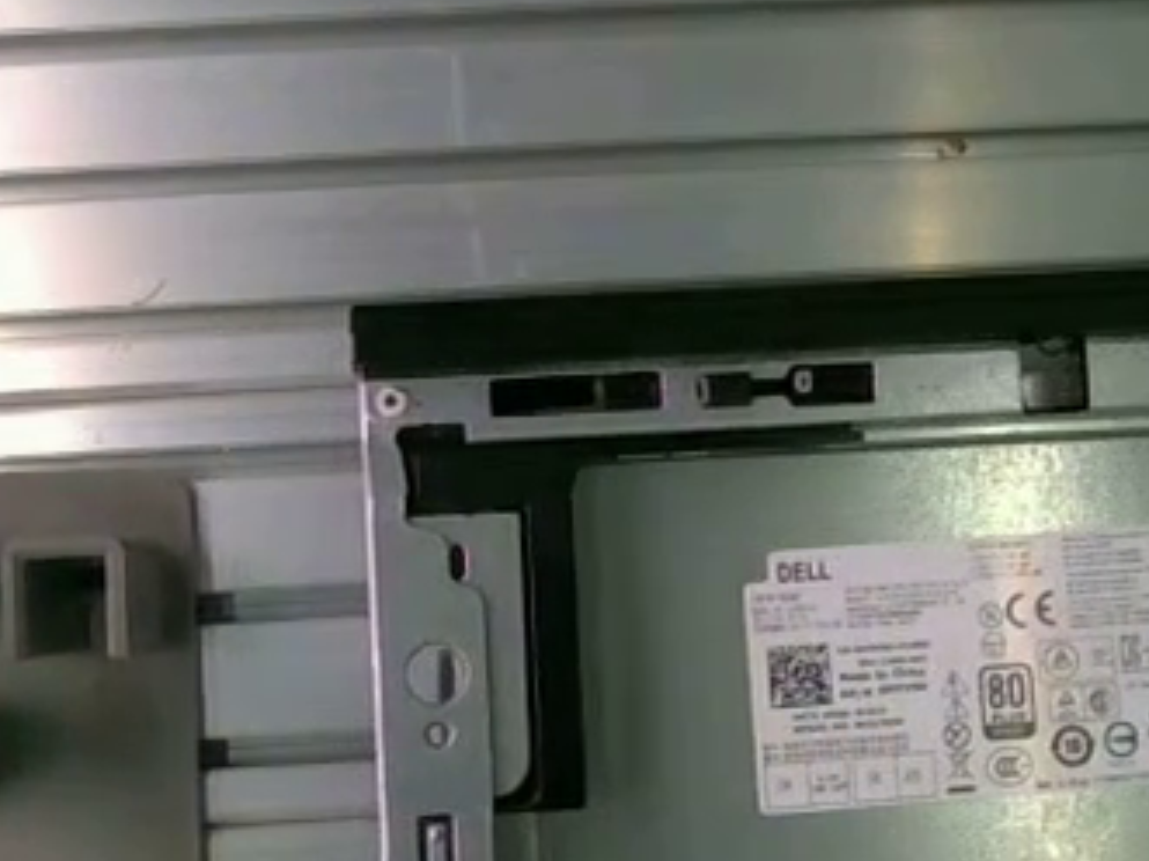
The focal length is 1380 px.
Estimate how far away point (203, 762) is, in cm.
37.4
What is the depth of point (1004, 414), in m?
0.215
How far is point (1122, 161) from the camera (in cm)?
38.7
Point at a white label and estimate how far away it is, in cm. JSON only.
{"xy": [1025, 664], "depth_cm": 22.2}
